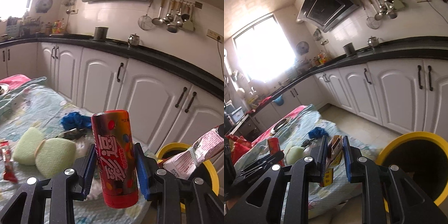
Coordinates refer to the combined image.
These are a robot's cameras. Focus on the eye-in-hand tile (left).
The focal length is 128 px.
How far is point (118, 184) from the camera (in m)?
0.10
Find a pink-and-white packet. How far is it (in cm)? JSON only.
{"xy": [197, 152], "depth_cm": 14.7}
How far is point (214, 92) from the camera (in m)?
0.48
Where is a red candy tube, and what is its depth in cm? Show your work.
Position in the image: (115, 160)
Edges: (98, 161), (134, 157)
Span in the image = sqrt((134 - 98)^2 + (161 - 157)^2) = 36 px
Physical span ≈ 3.0 cm
Distance = focal length * physical span / span in the image = 128 * 3.0 / 36 = 10.7 cm
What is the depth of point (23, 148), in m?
0.19
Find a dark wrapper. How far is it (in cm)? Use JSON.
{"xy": [73, 133], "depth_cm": 24.7}
